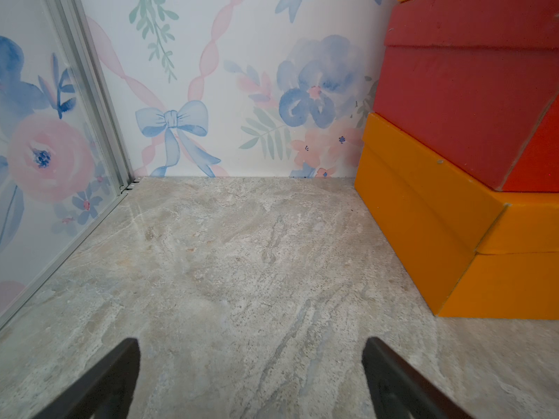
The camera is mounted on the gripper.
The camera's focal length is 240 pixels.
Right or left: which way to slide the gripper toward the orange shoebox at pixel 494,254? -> My answer: right.
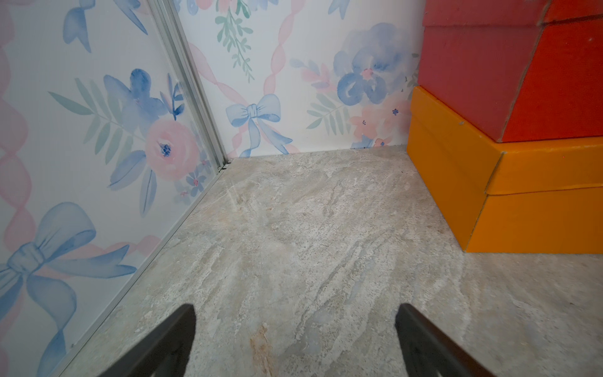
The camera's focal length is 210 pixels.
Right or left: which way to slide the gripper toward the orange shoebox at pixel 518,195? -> My answer: right.
